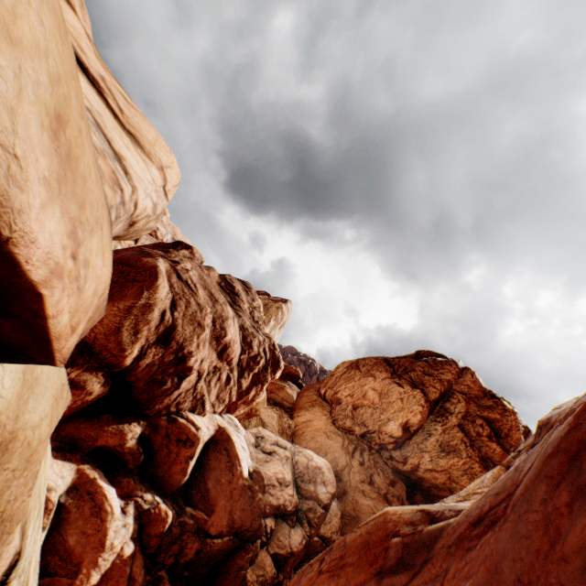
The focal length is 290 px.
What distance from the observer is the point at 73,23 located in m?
4.64

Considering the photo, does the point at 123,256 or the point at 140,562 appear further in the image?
the point at 123,256

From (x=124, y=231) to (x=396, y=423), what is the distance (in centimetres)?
3196

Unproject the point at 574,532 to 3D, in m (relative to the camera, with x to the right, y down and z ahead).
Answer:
(1.98, 1.68, 2.06)

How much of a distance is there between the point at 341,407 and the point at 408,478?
1056cm

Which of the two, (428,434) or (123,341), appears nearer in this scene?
(123,341)

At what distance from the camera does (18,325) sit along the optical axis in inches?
46.9

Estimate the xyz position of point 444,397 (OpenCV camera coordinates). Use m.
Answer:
(16.07, 11.11, 31.06)

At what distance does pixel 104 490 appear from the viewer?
11922 millimetres

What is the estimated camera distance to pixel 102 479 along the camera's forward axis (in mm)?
12133

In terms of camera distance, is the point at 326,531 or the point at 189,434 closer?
the point at 189,434

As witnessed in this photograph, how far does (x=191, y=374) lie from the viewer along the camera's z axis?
1644 cm

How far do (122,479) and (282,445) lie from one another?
693 inches

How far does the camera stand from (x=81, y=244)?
1.36 metres

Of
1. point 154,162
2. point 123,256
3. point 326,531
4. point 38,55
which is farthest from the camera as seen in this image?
point 326,531

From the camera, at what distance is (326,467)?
90.0 ft

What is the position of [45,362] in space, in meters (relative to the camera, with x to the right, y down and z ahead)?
(-1.14, 0.32, 1.35)

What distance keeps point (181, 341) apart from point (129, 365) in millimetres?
2729

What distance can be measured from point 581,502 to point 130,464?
52.4 ft

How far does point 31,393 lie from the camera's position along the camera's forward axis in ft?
10.8

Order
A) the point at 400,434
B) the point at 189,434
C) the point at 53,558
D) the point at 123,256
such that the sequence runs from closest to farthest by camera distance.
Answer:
1. the point at 53,558
2. the point at 189,434
3. the point at 123,256
4. the point at 400,434

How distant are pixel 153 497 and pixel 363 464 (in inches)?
1052

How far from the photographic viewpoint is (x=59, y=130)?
1.19 m
